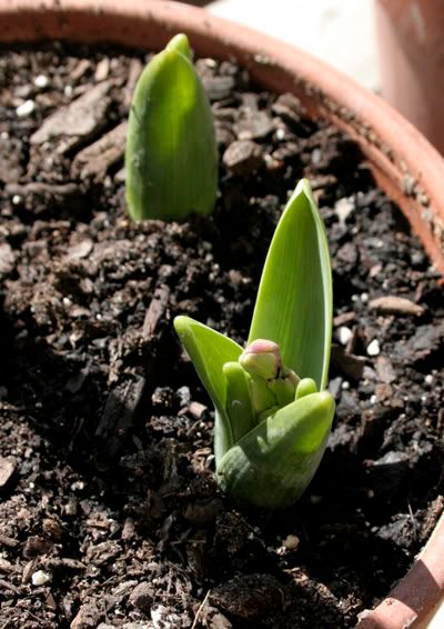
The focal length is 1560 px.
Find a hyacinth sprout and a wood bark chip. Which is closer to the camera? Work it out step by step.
Hyacinth sprout: at (274, 369), depth: about 39.8 cm
Wood bark chip: at (119, 417), depth: about 45.6 cm
Comparison: 39.8 < 45.6
Closer to the camera: hyacinth sprout
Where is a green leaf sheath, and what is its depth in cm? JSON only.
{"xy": [298, 289], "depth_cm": 42.4}
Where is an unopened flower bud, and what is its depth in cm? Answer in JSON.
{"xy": [261, 359], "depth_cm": 39.3}
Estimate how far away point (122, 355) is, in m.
0.468
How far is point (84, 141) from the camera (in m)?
0.547
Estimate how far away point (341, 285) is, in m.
0.510
